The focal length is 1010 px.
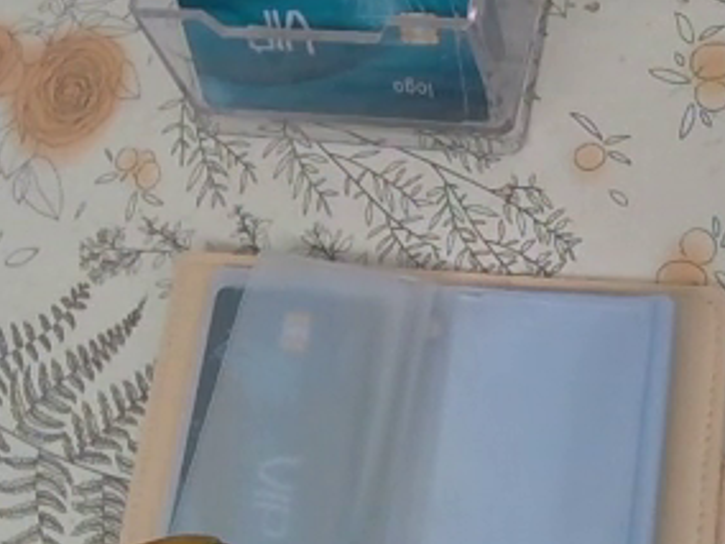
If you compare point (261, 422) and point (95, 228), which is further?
point (95, 228)

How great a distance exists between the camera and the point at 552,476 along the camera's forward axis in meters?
0.24

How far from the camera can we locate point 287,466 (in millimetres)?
276

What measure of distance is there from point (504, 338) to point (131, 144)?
14.5 centimetres

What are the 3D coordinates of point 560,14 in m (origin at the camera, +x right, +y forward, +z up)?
(0.057, 0.281, 0.074)

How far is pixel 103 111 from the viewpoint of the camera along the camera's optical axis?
13.52 inches

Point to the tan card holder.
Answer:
(435,476)

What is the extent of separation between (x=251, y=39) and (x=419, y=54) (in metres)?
0.05

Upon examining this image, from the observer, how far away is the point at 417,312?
0.27m

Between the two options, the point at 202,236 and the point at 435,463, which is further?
the point at 202,236

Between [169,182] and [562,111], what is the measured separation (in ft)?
0.41

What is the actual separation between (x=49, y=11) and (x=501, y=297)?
0.20 meters

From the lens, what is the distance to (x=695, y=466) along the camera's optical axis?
0.23m

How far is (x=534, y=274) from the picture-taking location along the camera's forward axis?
267mm

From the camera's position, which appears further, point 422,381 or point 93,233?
point 93,233

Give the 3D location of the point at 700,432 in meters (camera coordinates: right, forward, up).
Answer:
(0.081, 0.234, -0.039)

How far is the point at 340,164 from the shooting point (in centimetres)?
30.1

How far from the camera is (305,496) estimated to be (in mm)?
272
